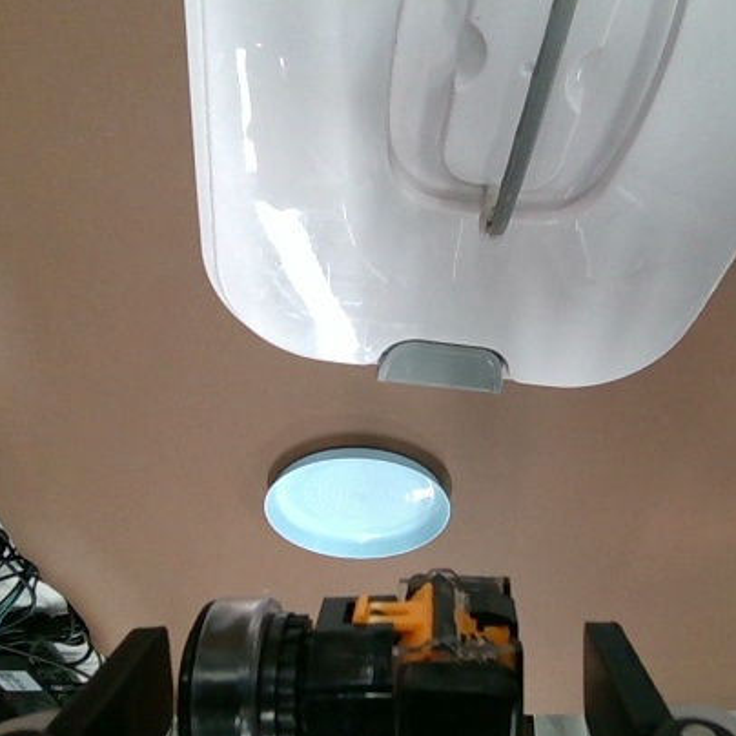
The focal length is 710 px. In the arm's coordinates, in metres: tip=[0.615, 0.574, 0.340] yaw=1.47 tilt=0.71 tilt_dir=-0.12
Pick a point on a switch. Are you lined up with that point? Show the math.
Switch: pixel (403, 669)
Spot straight below the gripper: (378, 638)
Error right in the picture ≈ 0.007 m
Error up in the picture ≈ 0.021 m, ignoring height (the point only appears below the landing spot because of the viewpoint)
Picture right, in the arm's axes = (cos(yaw), sin(yaw)) = (cos(1.47), sin(1.47)) = (0.101, 0.995)
Picture up, in the arm's axes = (-sin(yaw), cos(yaw)) = (-0.995, 0.101)
Move = error right · picture right + error up · picture up = 0.007 · (0.101, 0.995) + 0.021 · (-0.995, 0.101) = (-0.020, 0.009) m
Goal = tip + move = (0.615, 0.574) + (-0.020, 0.009) = (0.595, 0.583) m
Distance to move = √((-0.020)² + 0.009²) = 0.022 m
Lined up (within 0.02 m)? 0.022 ≥ 0.02, so no
